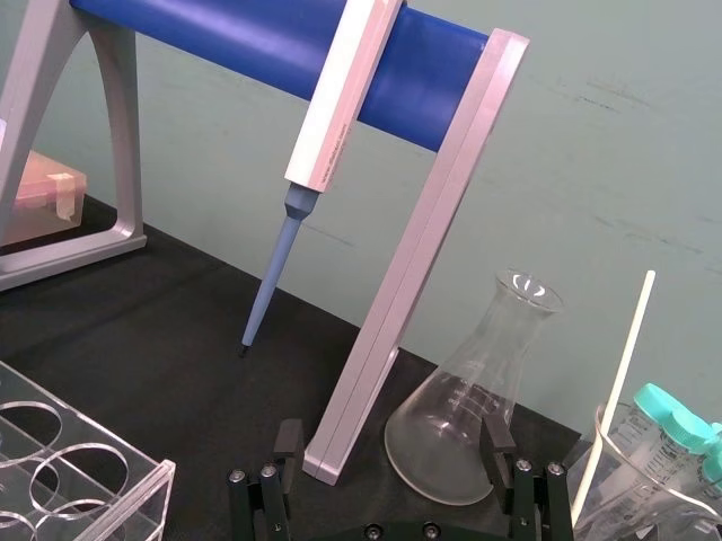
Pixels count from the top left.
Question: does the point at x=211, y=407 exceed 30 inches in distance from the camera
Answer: no

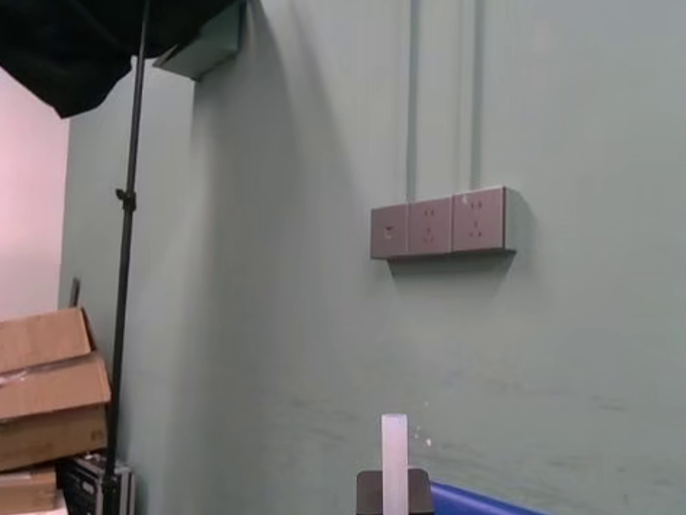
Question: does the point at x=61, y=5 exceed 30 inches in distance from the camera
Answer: yes

